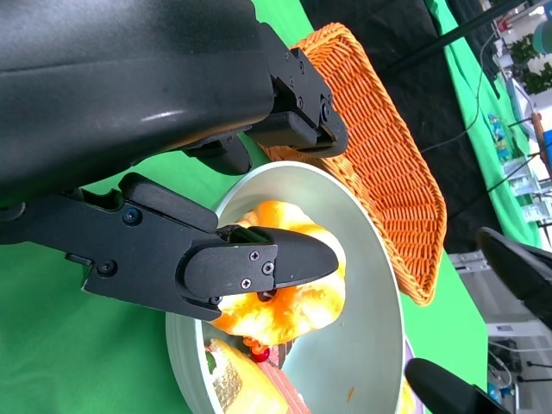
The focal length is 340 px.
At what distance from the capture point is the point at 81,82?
6.2 cm

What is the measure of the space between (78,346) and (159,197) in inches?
5.98

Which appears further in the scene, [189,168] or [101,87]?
[189,168]

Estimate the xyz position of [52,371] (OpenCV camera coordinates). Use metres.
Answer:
(-0.129, 0.091, 0.188)

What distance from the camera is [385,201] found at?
483 mm

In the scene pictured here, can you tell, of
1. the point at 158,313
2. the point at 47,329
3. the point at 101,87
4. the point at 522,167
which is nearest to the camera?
the point at 101,87

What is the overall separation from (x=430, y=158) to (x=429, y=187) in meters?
0.490

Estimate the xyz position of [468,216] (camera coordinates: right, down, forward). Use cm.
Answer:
(51.9, 2.5, 93.5)

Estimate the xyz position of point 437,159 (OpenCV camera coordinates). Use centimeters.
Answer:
(41.0, -12.9, 88.9)

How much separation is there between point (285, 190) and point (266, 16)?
28.2 centimetres

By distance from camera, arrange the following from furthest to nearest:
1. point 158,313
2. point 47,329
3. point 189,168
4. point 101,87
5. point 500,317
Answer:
1. point 500,317
2. point 189,168
3. point 158,313
4. point 47,329
5. point 101,87

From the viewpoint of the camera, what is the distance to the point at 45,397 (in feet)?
0.599

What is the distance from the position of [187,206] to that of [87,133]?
49 millimetres

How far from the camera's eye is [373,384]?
259mm

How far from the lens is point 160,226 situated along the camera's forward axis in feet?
0.333

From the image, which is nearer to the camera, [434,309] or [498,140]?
[434,309]

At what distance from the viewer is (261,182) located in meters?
0.234

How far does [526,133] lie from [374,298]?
44.33 inches

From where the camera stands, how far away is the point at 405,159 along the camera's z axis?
0.450m

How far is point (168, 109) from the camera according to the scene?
2.92 inches

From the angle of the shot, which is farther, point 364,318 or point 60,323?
point 364,318

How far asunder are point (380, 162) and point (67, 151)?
0.437 m

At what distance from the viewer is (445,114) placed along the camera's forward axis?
0.824m
